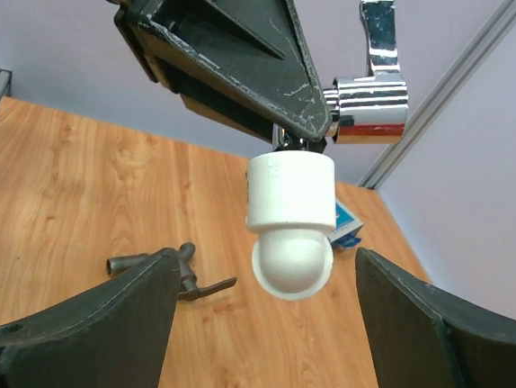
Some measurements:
the white elbow fitting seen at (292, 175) from gripper fingertips (millimetres):
36
